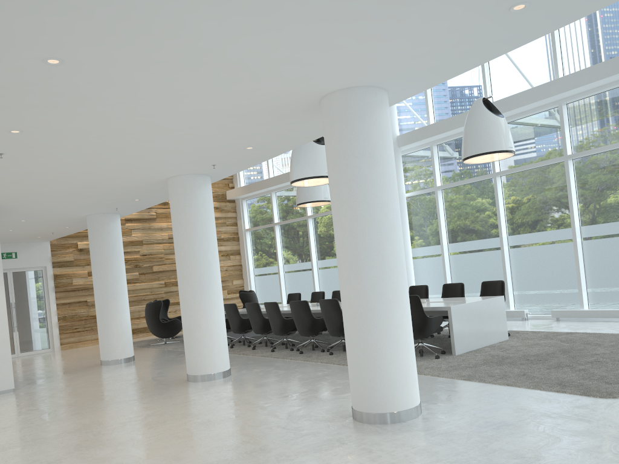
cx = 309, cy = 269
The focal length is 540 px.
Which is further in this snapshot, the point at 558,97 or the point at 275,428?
the point at 558,97

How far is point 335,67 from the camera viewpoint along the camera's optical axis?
4.41 m

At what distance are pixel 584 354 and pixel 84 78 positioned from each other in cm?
660

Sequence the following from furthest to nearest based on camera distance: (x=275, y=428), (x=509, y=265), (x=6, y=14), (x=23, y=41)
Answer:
1. (x=509, y=265)
2. (x=275, y=428)
3. (x=23, y=41)
4. (x=6, y=14)

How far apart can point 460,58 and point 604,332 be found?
20.0 feet

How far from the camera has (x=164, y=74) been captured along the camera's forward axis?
4.18 meters

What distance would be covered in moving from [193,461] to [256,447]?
1.74ft

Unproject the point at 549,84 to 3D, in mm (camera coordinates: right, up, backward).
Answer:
(4541, 3504, -10156)

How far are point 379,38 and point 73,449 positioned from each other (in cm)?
455

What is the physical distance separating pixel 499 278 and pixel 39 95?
33.0ft

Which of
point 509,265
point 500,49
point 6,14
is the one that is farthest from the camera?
point 509,265

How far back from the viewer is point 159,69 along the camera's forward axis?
13.3ft

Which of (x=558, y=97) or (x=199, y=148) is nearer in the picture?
(x=199, y=148)

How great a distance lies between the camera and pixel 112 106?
4.77 meters

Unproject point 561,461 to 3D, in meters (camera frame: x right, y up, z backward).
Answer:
(1.70, -1.30, -3.62)

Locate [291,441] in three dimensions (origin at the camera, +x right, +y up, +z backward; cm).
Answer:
(-16, -150, -468)

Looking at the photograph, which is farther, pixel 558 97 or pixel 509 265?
pixel 509 265

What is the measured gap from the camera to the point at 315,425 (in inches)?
200

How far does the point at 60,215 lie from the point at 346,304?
792 cm

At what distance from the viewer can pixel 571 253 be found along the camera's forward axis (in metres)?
10.6

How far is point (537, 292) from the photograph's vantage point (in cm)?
1127

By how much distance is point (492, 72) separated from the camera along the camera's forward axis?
11.7 metres

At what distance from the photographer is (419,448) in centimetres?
416
